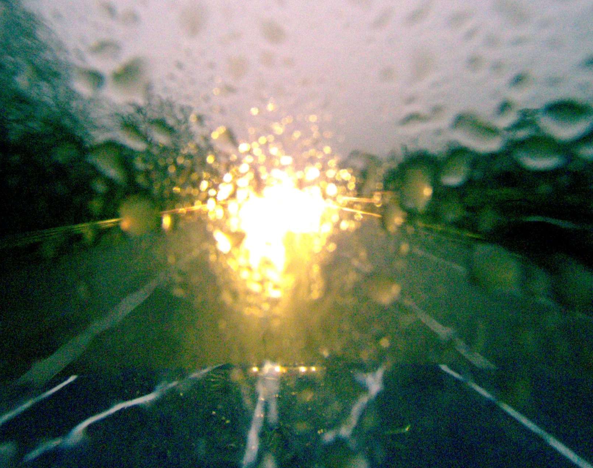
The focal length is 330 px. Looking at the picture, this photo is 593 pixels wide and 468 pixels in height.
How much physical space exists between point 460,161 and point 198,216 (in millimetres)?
65847

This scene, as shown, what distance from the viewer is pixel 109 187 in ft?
69.1

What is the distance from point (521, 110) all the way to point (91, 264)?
313 feet

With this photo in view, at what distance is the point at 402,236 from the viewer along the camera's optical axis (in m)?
12.1

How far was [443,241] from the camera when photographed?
34.2 feet

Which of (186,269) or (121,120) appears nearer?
(186,269)

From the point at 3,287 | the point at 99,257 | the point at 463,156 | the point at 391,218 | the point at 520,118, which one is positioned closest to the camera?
the point at 3,287

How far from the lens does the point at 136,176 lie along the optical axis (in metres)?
51.0

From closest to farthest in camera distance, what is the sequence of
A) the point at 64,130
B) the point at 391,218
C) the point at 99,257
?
the point at 99,257
the point at 391,218
the point at 64,130

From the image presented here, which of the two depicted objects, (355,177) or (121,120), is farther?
(121,120)

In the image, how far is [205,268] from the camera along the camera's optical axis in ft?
25.1

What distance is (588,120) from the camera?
63.7 m

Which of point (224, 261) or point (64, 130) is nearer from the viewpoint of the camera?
point (224, 261)

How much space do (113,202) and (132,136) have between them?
39.9 meters

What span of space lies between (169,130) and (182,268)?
171ft

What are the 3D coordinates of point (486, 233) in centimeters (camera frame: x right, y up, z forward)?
(572, 7, 1067)

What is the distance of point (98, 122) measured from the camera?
29.9 m

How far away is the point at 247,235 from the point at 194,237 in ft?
7.01

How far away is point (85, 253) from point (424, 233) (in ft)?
37.4

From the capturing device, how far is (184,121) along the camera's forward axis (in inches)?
2659

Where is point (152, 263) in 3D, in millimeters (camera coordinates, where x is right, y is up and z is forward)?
(-3669, -742, 8261)

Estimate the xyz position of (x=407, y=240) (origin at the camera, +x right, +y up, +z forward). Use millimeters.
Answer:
(3426, -172, 10795)

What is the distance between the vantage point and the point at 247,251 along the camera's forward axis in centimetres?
972
